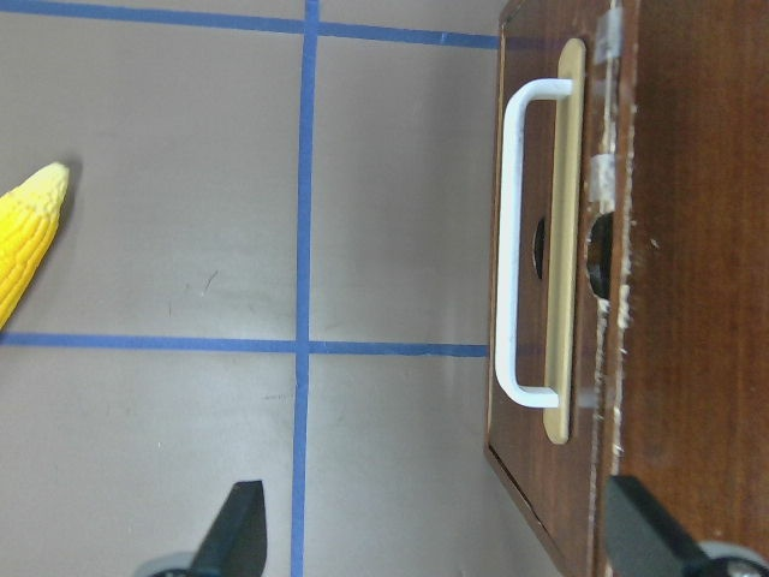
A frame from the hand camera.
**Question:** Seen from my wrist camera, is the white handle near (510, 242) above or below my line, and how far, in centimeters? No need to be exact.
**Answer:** Up: 7 centimeters.

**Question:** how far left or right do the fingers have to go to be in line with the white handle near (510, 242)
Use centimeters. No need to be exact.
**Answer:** Right: 5 centimeters.

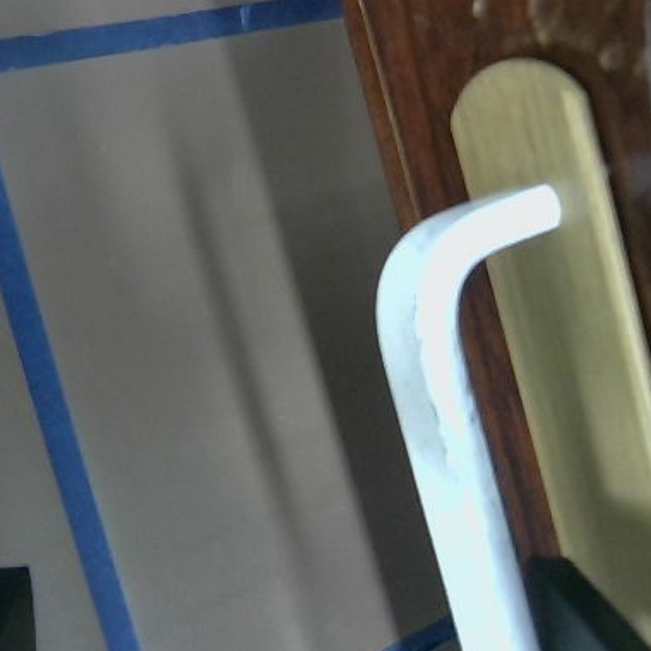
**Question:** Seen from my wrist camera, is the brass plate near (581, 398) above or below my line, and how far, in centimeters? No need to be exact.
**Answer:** Up: 4 centimeters.

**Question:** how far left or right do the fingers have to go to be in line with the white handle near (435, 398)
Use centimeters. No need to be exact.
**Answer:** Right: 3 centimeters.

